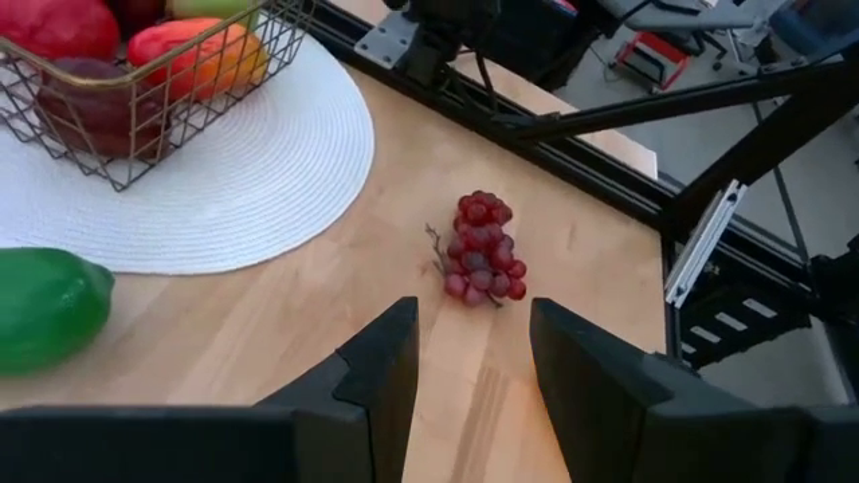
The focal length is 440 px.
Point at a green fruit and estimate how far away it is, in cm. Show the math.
Position in the image: (55, 286)
Edge pixels: (57, 250), (57, 362)
Apparent size = 362 − 250 = 112 px
Real size ≈ 6.1 cm
Depth = focal length × real size ÷ apparent size = 440 × 6.1 ÷ 112 = 24.0 cm
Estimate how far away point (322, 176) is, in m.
0.402
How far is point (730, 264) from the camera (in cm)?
54.9
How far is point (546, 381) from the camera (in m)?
0.093
